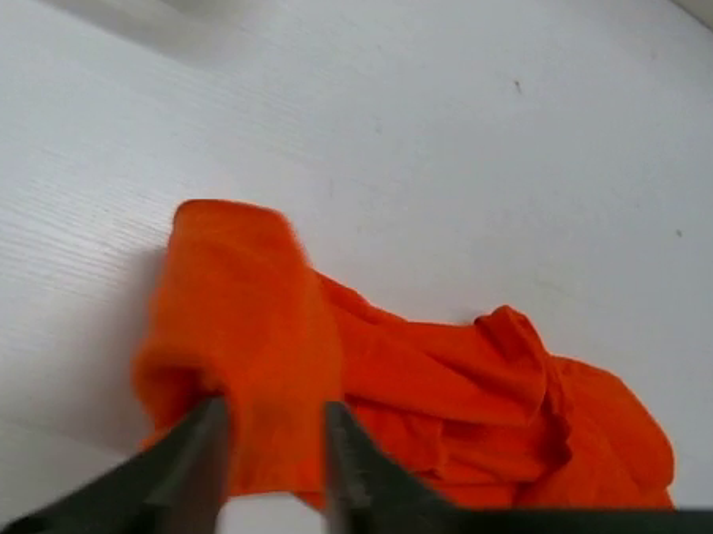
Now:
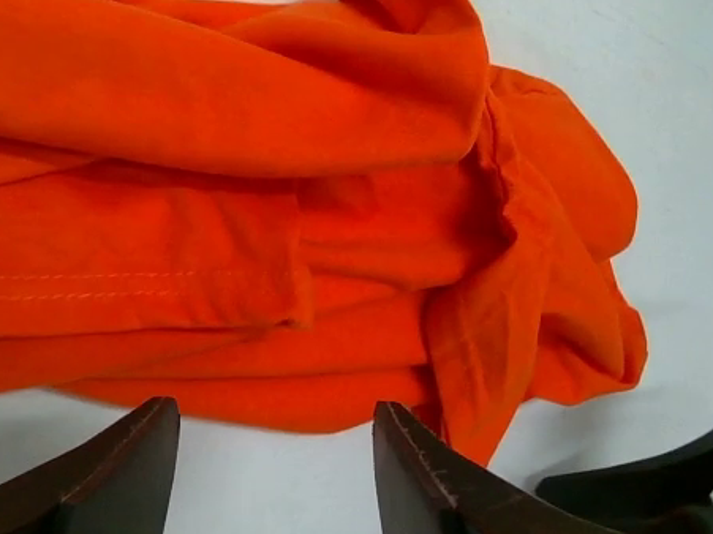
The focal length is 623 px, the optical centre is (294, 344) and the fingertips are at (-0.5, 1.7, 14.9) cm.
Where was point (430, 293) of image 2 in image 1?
[520, 486]
